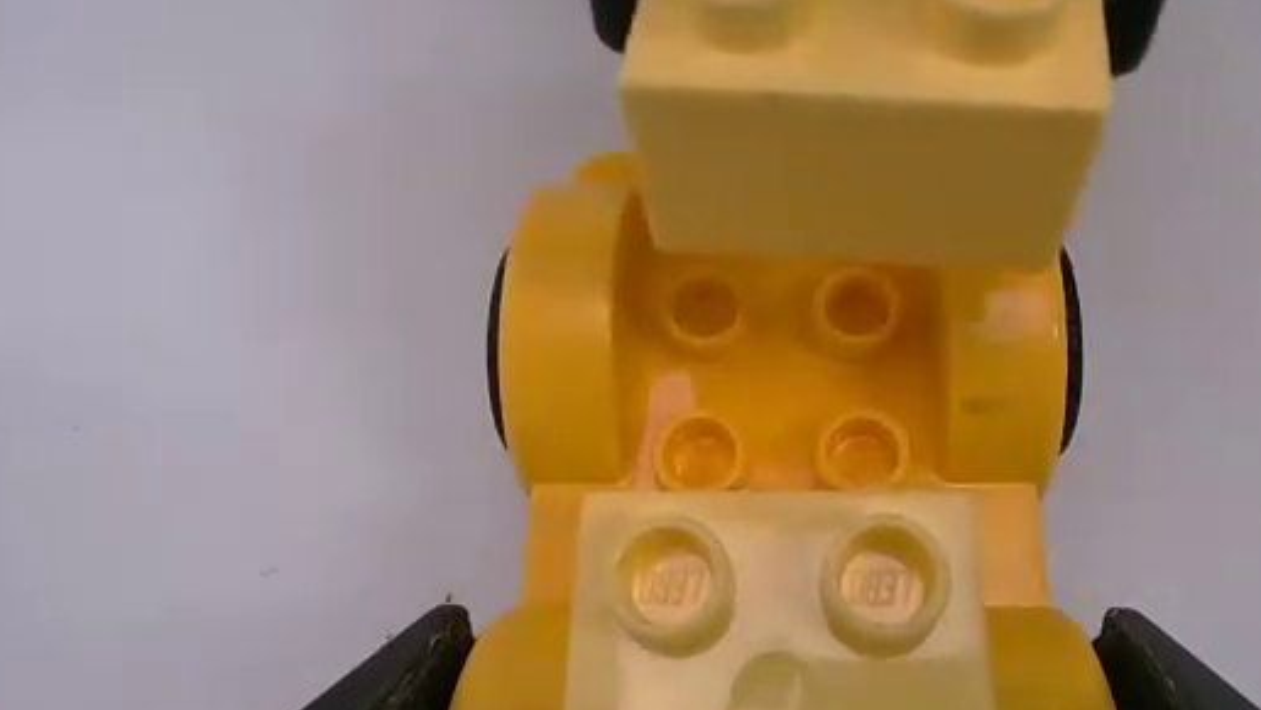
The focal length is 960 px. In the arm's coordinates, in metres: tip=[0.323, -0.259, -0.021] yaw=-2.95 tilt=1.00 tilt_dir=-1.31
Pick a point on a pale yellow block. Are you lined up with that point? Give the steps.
Pale yellow block: at (865, 77)
Where the gripper would land if lowered straight down: (775, 664)
Gap right in the image ≈ 0.012 m
Gap up in the image ≈ 0.025 m
Image right, in the arm's axes = (cos(yaw), sin(yaw)) = (cos(-2.95), sin(-2.95)) = (-0.982, -0.190)
Image up, in the arm's axes = (-sin(yaw), cos(yaw)) = (0.190, -0.982)
Move = gap right × image right + gap up × image up = 0.012 × (-0.982, -0.190) + 0.025 × (0.190, -0.982) = (-0.007, -0.027) m
Target = tip + move = (0.323, -0.259) + (-0.007, -0.027) = (0.316, -0.286) m
Length of the move = √((-0.007)² + (-0.027)²) = 0.028 m
Lined up (within 0.02 m)? 0.028 ≥ 0.02, so no
